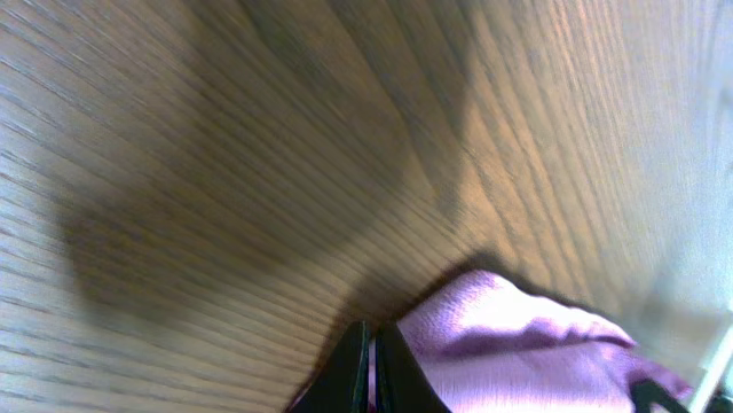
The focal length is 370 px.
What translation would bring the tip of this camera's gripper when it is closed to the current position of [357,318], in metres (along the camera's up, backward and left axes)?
(-0.007, -0.040, 0.003)

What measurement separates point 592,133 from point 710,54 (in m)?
0.162

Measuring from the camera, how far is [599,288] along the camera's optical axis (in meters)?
0.277

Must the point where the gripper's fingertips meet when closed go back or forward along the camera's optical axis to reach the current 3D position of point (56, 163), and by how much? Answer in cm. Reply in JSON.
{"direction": "back", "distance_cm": 2.2}

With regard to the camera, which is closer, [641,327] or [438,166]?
[438,166]

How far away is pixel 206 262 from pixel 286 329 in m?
0.037

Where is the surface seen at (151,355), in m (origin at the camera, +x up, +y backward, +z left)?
(-0.038, -0.095, 0.056)

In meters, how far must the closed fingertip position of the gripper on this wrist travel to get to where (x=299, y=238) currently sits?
0.035

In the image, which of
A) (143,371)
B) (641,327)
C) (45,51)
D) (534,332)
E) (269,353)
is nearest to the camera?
(45,51)

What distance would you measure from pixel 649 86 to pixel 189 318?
27.3 cm

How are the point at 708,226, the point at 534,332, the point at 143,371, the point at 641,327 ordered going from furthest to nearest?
the point at 708,226
the point at 641,327
the point at 534,332
the point at 143,371

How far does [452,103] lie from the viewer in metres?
0.131

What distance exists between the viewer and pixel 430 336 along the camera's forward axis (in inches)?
5.93

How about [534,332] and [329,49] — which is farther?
[534,332]

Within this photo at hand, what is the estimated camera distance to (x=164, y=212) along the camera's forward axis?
0.087 metres

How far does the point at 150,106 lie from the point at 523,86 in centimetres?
13.5

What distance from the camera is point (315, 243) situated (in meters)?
0.115

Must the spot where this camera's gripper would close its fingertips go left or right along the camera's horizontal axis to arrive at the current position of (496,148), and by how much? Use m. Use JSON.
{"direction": "right", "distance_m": 0.053}

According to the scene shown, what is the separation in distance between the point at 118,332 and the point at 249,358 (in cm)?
3.8

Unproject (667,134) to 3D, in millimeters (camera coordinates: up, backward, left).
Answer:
(52, -265, -214)

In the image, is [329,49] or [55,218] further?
[329,49]

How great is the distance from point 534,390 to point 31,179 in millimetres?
212

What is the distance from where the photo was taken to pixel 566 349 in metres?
0.225

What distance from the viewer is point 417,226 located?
0.139 m

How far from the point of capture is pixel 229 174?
0.307 feet

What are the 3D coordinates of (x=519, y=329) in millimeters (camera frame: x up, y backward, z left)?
(-63, -190, -77)

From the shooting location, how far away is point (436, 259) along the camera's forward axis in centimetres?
15.2
